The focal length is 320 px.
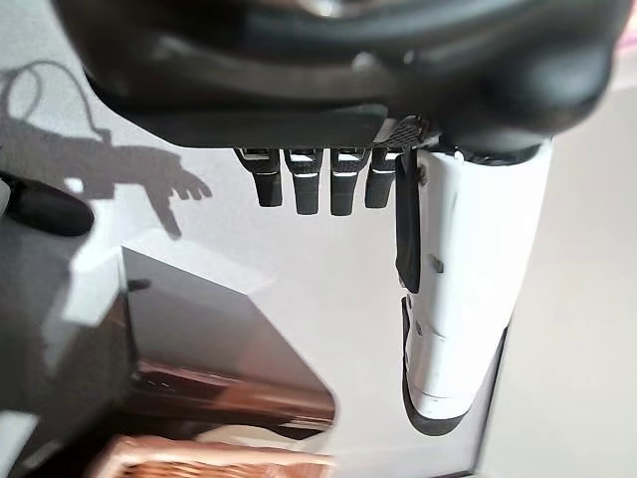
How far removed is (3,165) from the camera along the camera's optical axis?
1.723 ft

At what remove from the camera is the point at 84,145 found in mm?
588

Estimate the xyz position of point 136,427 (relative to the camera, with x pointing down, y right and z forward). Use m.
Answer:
(0.175, -0.173, 0.292)

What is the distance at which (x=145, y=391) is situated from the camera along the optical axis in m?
0.29

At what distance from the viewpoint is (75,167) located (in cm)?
58.4

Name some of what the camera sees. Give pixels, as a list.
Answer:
- brown box (220, 348)
- basket (199, 460)

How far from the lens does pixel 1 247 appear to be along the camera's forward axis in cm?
53.5

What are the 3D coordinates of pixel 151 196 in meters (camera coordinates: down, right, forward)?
(-0.077, -0.365, 0.672)

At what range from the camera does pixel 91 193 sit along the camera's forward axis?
60.2 cm

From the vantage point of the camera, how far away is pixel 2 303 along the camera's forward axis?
0.54 meters

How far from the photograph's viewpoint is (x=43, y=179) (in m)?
0.56
